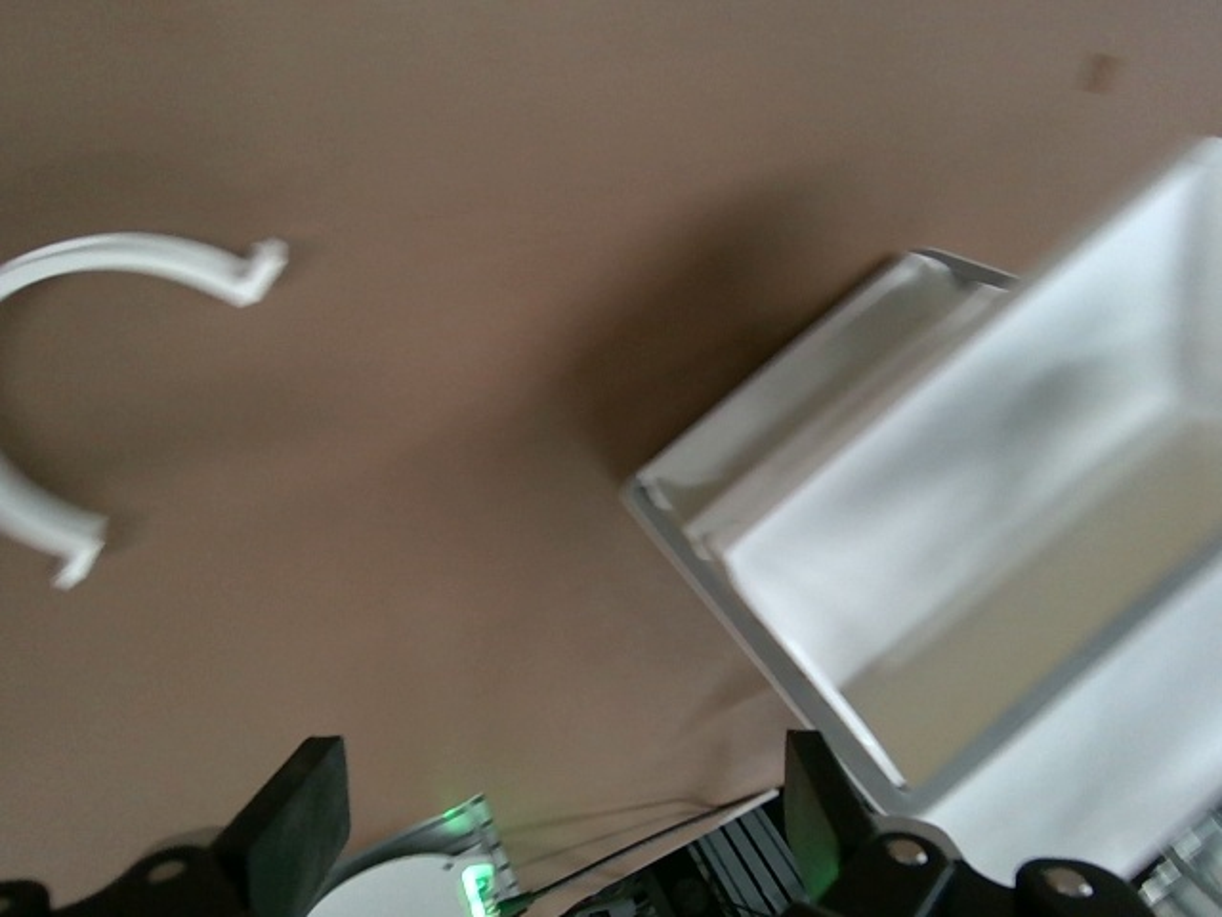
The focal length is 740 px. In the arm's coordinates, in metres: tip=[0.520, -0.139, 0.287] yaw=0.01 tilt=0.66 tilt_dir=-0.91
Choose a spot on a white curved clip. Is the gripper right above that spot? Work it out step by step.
White curved clip: pixel (35, 516)
Going straight down, the gripper lands at: (356, 309)
Offset right in the picture ≈ -0.167 m
Offset up in the picture ≈ -0.066 m
Picture right, in the arm's axes = (cos(yaw), sin(yaw)) = (cos(0.01), sin(0.01)) = (1.000, 0.010)
Picture up, in the arm's axes = (-sin(yaw), cos(yaw)) = (-0.010, 1.000)
Move = offset right × picture right + offset up × picture up = -0.167 × (1.000, 0.010) + (-0.066) × (-0.010, 1.000) = (-0.166, -0.068) m
New position = tip + move = (0.520, -0.139) + (-0.166, -0.068) = (0.354, -0.207) m
Distance to move = √((-0.166)² + (-0.068)²) = 0.179 m
Lined up (within 0.02 m)? 0.179 ≥ 0.02, so no
